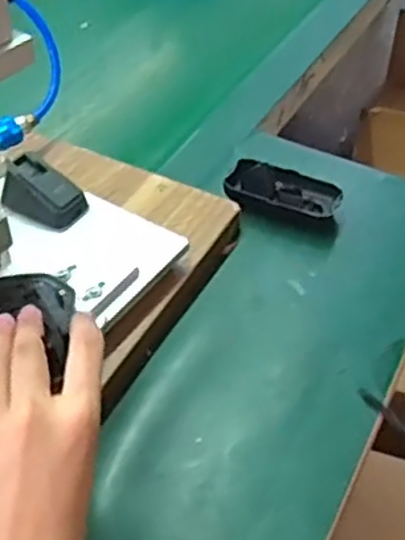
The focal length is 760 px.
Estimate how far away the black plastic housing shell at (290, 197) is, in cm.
72.0
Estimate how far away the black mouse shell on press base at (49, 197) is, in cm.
62.2
